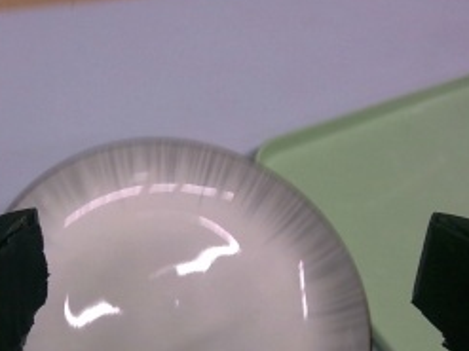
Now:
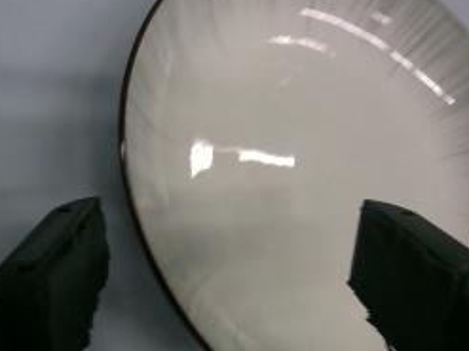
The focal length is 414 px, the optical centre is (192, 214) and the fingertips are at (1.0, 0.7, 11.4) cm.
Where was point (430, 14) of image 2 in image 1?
[203, 155]
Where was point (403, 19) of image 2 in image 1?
[188, 166]
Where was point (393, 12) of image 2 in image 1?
[179, 164]
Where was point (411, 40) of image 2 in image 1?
[201, 175]
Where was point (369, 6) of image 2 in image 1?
[160, 169]
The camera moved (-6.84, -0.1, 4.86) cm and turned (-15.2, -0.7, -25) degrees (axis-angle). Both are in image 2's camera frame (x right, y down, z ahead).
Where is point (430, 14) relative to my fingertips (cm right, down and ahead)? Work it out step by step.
Match in image 1: (203, 155)
Lens distortion: small
Corrected for the turn = (203, 155) rotated by (15.2, 0.7, 25) degrees = (260, 52)
Disparity in x = 260 - 430 = -170 px
Pixels from centre = 260 - 192 = 68 px
Depth = (focal length * move right - pixels from centre * move ahead) / disparity = (414 * (-6.84) - 68 * 4.86) / (-170) = (-2831.76 - 330.48) / (-170) = -3162.24 / (-170) = 18.6 cm
Right of the camera ~ 10.8 cm
Down from the camera ~ -9.1 cm
From the fingertips = (right, down, depth) - fingertips = (10.8, -9.1, 18.6) - (1.0, 0.7, 11.4) = (9.8, -9.8, 7.2) cm
Between the fingers? no
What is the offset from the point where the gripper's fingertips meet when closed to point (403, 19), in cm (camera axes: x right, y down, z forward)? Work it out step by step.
Match in image 1: (188, 166)
Lens distortion: small
Corrected for the turn = (188, 166) rotated by (15.2, 0.7, 25) degrees = (240, 56)
Disparity in x = 240 - 403 = -163 px
Pixels from centre = 240 - 192 = 48 px
Depth = (focal length * move right - pixels from centre * move ahead) / disparity = (414 * (-6.84) - 48 * 4.86) / (-163) = (-2831.76 - 233.28) / (-163) = -3065.04 / (-163) = 18.8 cm
Right of the camera ~ 9.7 cm
Down from the camera ~ -9.0 cm
From the fingertips = (right, down, depth) - fingertips = (9.7, -9.0, 18.8) - (1.0, 0.7, 11.4) = (8.7, -9.7, 7.4) cm
Between the fingers? no
